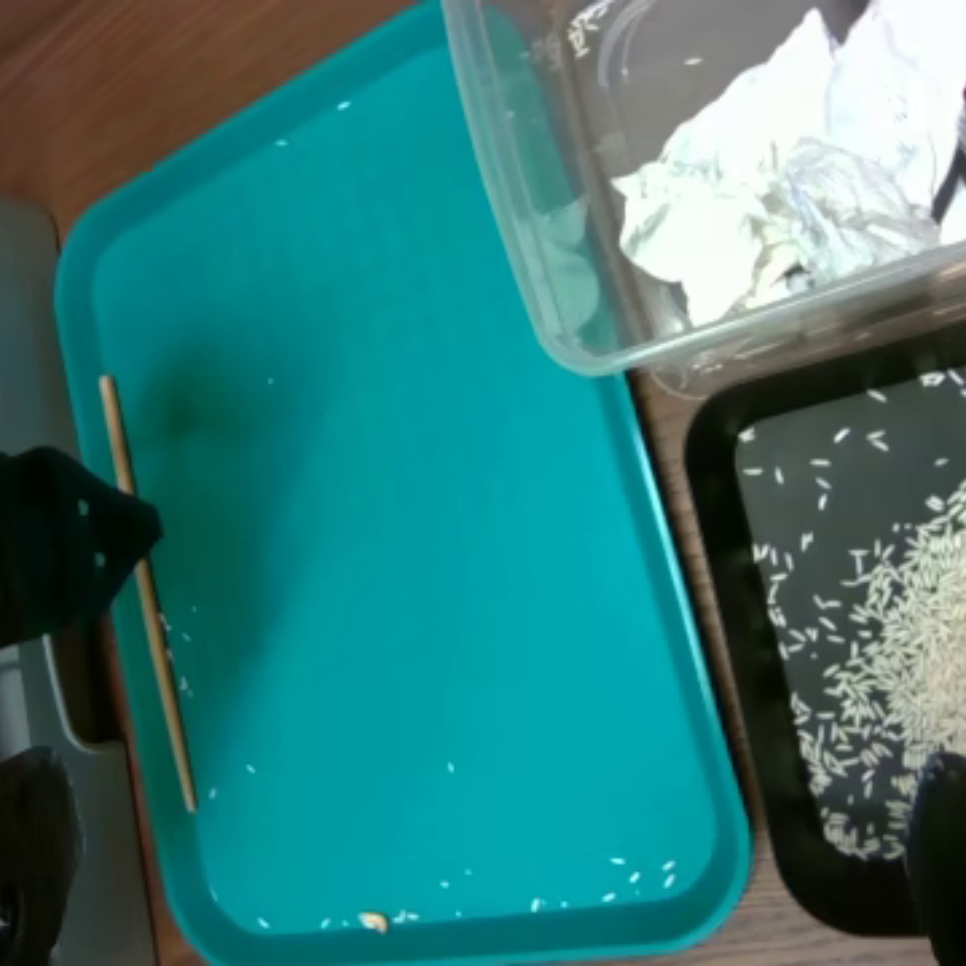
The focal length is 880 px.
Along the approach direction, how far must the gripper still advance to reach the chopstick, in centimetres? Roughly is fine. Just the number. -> 39
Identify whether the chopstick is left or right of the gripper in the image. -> left
